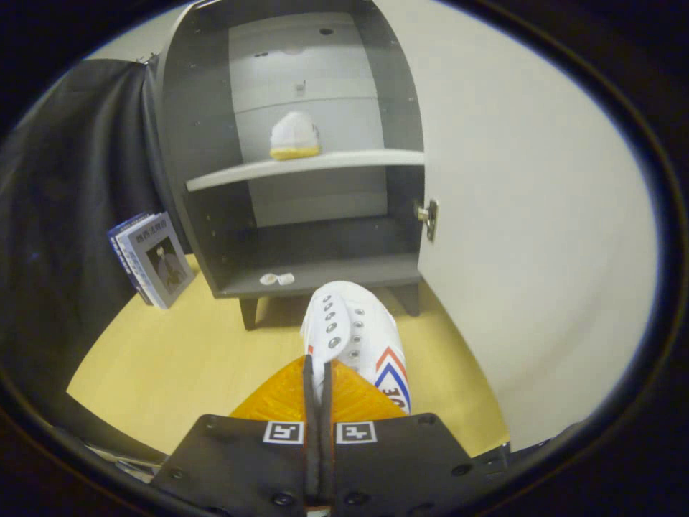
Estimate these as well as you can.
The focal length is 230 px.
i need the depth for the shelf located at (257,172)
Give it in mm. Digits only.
263
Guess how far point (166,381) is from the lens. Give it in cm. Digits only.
28.6
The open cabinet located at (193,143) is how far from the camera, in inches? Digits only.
10.4
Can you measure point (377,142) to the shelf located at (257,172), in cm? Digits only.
35.9
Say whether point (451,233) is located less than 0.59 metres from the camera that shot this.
Yep
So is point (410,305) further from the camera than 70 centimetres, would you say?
Nope
